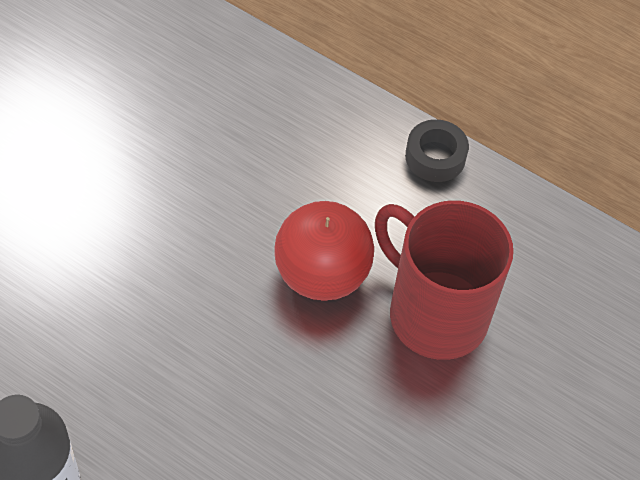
The nearer to the camera, of the mug seen at (451, 261) and pixel (577, 13), is the mug seen at (451, 261).
Pixel (365, 133) and the mug seen at (451, 261) are 157mm apart.
The depth at pixel (453, 279) is 1019mm.
